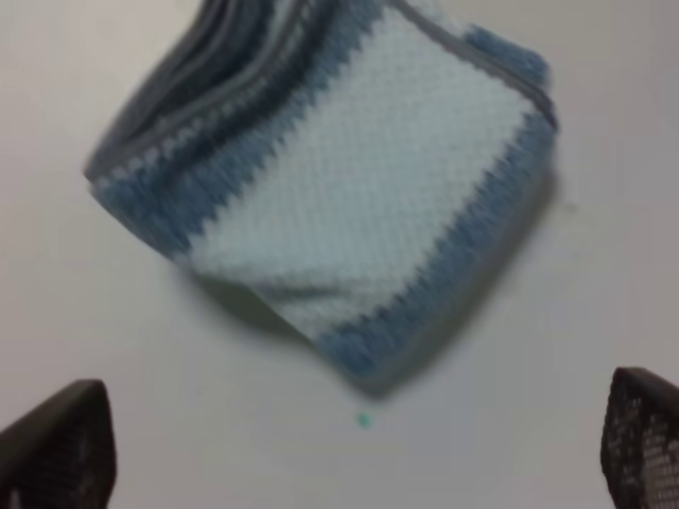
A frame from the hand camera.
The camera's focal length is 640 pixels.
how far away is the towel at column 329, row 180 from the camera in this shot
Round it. Close to 31cm.
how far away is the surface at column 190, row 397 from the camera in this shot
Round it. Close to 36cm.
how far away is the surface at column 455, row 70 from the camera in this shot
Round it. Close to 31cm.
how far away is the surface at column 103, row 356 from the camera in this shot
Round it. Close to 36cm.
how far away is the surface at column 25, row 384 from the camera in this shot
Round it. Close to 36cm.
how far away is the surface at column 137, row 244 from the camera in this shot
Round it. Close to 37cm.
